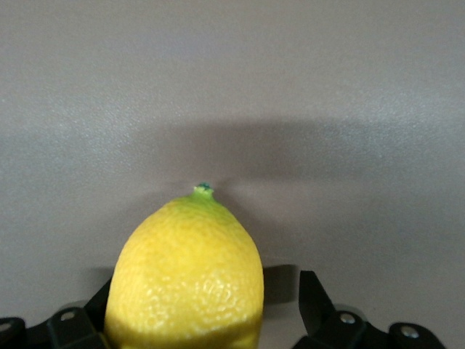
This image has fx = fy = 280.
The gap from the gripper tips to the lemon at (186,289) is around 3.0 in.
